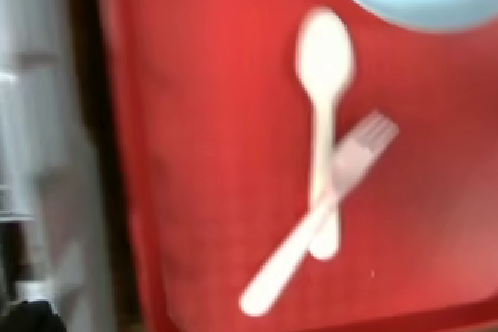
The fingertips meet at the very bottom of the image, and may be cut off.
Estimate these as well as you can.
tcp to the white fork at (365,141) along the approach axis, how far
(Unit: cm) 21.7
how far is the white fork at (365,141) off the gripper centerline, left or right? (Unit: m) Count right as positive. +0.044
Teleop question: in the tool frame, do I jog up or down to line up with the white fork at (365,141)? down
